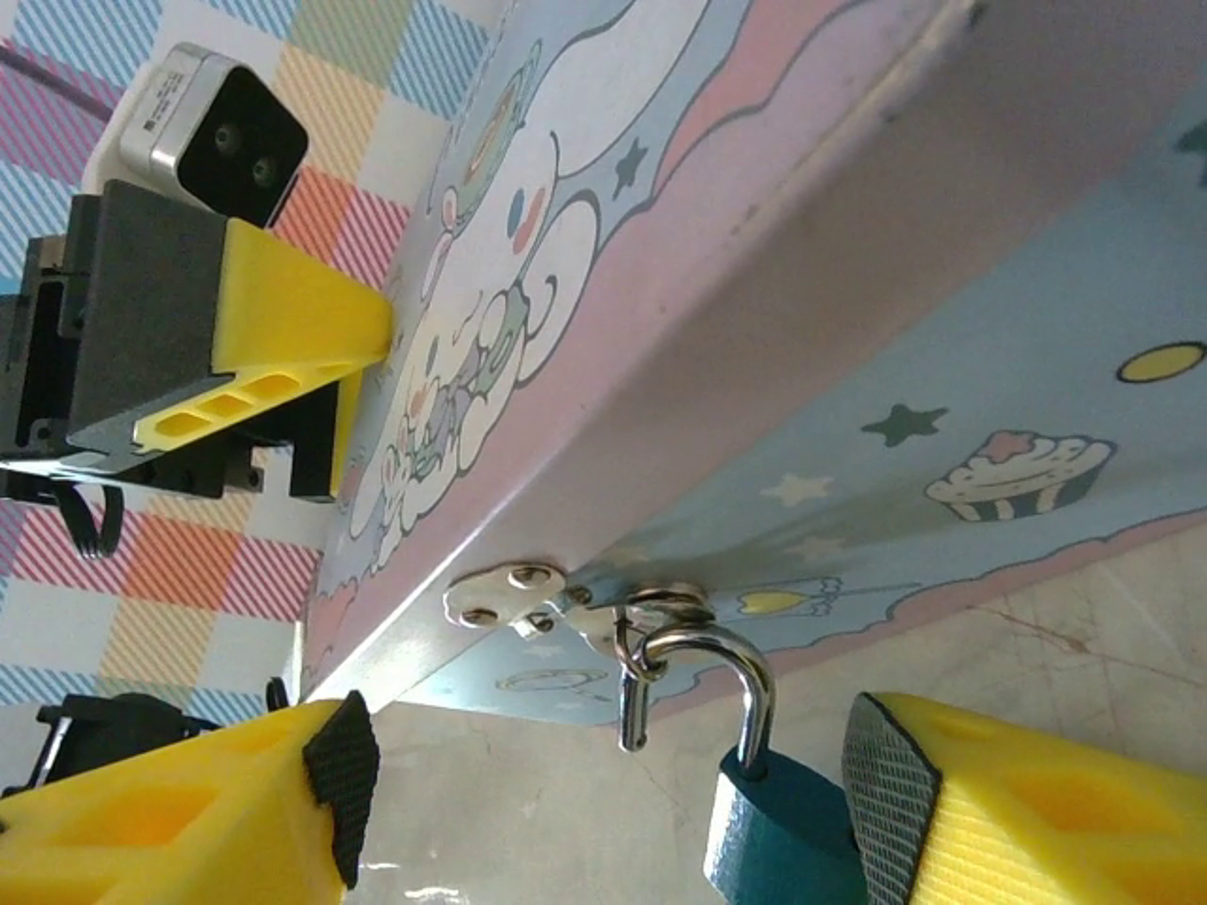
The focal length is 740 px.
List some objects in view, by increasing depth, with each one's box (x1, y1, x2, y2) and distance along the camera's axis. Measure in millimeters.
- pink cartoon box: [304, 0, 1207, 724]; 56 mm
- blue padlock: [620, 624, 868, 905]; 99 mm

